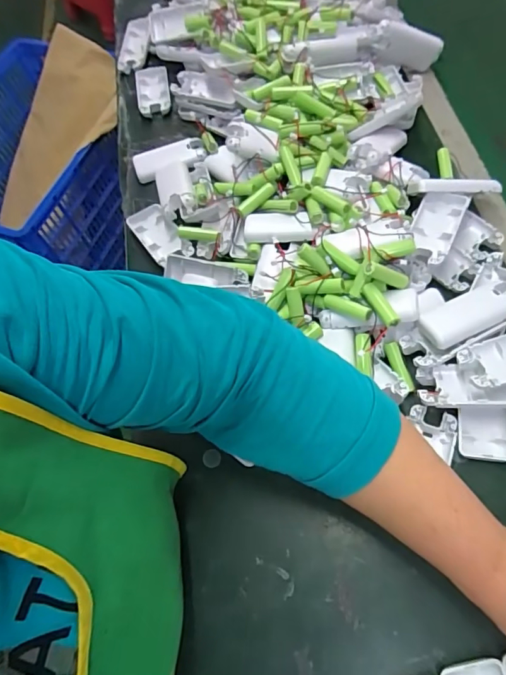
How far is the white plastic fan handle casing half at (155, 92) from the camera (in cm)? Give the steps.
Opposite edges: (149, 67), (155, 116)
Actual span ≈ 7.1 cm
Span in the image = √((155 - 149)² + (116 - 67)²) = 49 px
Focal length ≈ 450 px
Distance from the camera = focal length · actual span / span in the image = 450 · 7.1 / 49 = 65.2 cm
